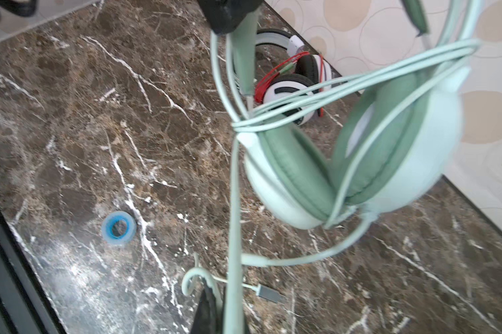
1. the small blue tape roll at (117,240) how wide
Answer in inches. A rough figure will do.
2 inches
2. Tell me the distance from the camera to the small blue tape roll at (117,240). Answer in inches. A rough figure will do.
14 inches
